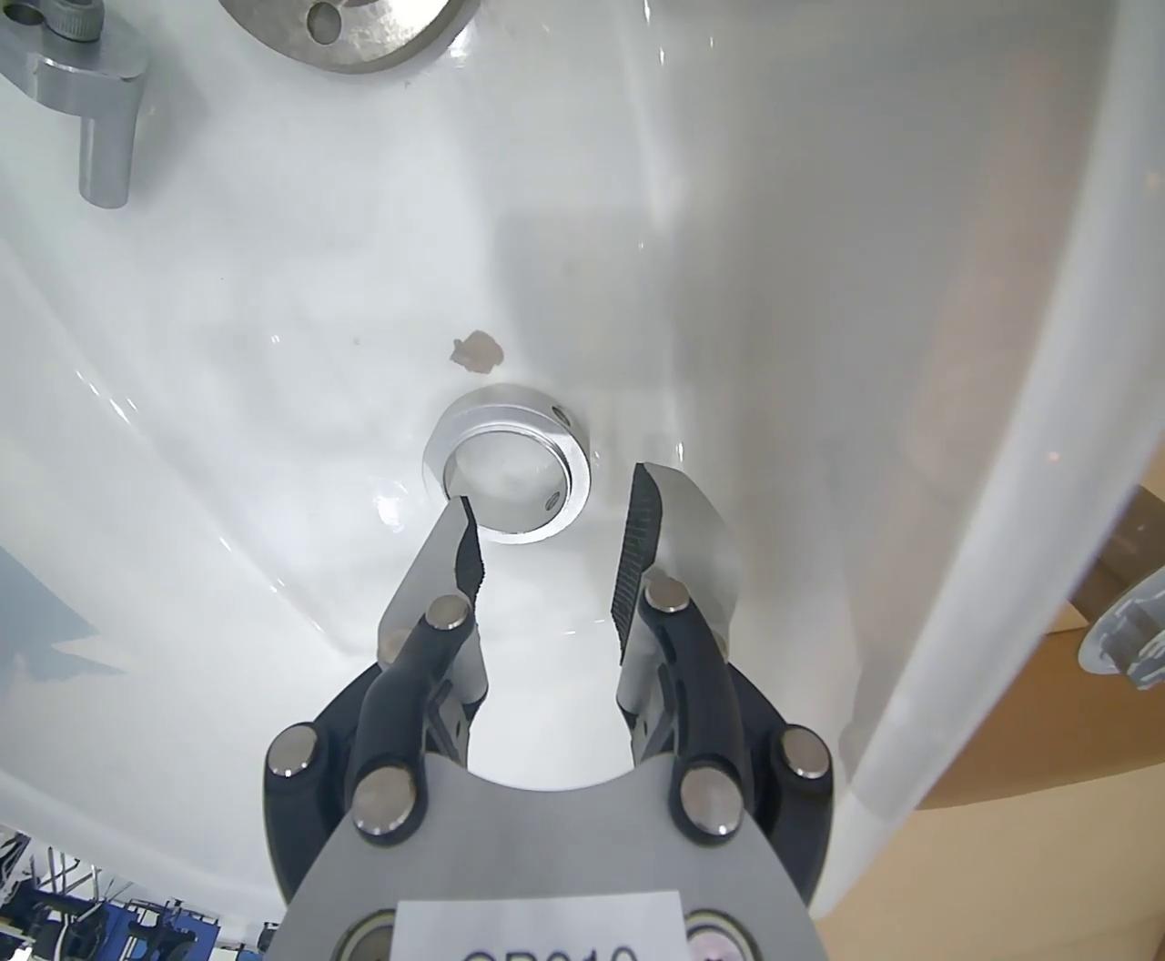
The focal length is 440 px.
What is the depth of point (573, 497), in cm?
14.7
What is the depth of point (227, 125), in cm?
9.3
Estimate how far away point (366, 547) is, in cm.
17.0
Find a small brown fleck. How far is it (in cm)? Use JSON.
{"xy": [479, 351], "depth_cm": 12.5}
